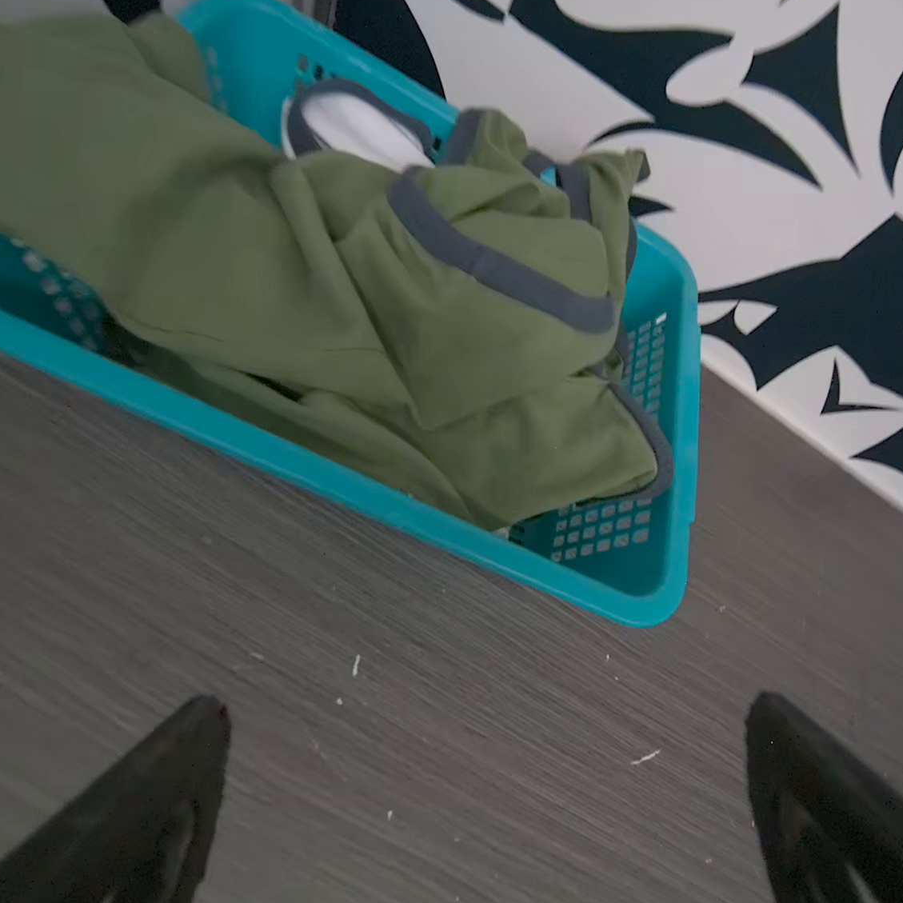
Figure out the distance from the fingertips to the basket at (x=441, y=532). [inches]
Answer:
5.4
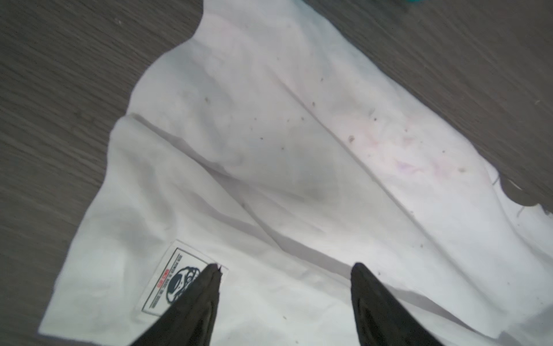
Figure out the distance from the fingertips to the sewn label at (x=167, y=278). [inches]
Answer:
3.3
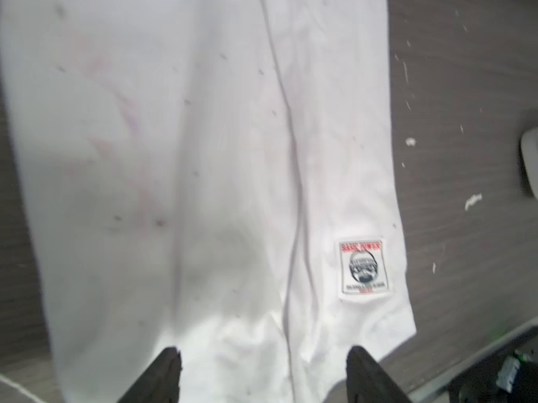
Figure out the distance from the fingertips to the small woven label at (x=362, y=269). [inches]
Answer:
5.7
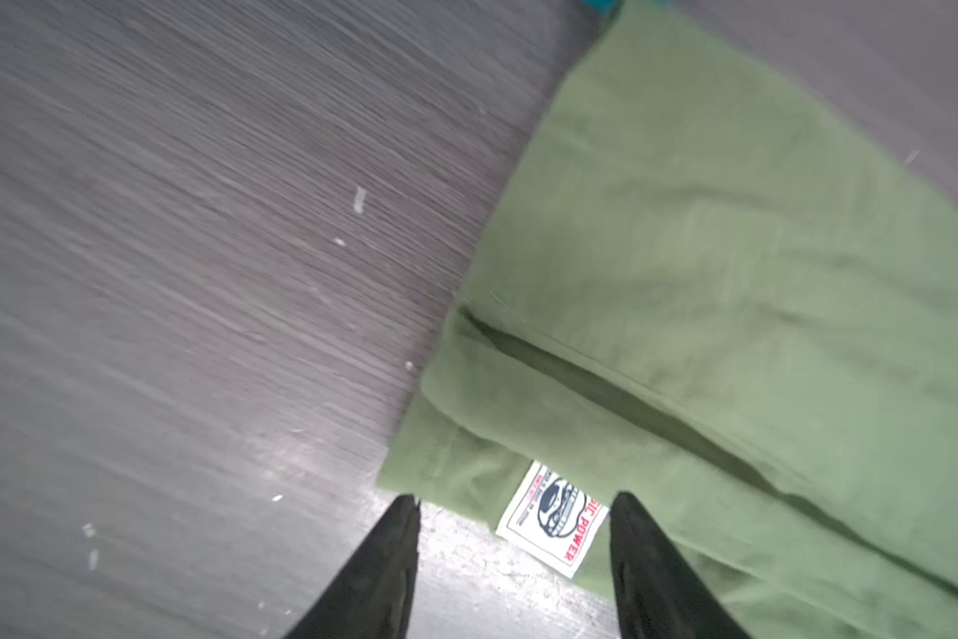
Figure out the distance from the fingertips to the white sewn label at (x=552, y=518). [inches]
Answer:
3.0
